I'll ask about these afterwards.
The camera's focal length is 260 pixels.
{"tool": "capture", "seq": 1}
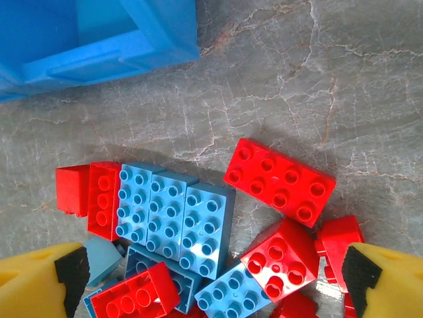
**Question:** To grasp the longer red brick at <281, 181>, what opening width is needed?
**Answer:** Best guess: 3.3 cm.

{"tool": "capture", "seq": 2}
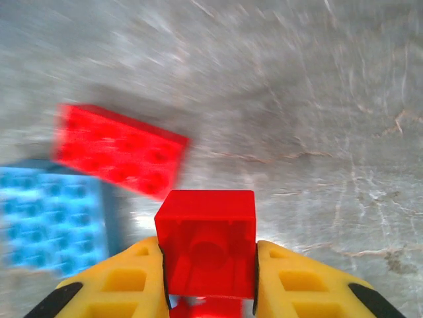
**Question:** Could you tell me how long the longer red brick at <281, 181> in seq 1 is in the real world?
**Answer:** It's about 6.3 cm long.

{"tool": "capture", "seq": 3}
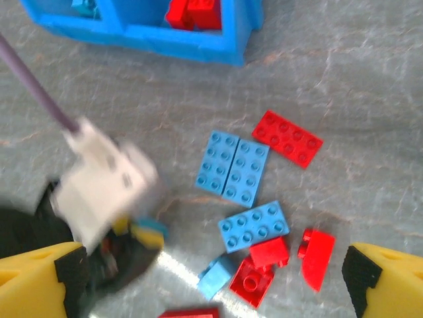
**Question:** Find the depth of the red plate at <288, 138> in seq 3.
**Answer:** Maybe 25.5 cm.

